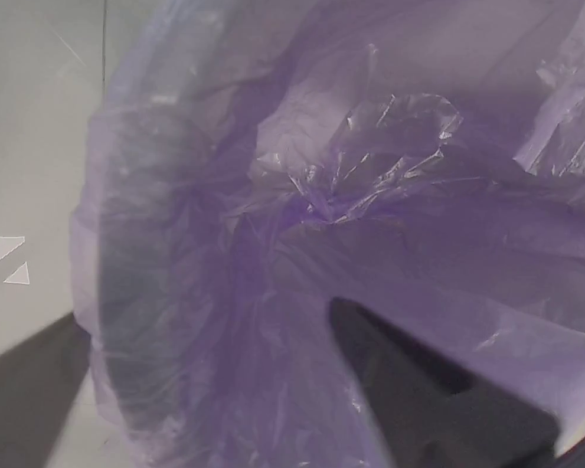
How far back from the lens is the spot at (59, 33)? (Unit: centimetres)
Around 19.2 centimetres.
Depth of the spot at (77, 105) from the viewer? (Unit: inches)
Approximately 8.5 inches.
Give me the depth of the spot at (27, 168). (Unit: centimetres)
21.5 centimetres from the camera.
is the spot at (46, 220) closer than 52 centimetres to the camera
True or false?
True
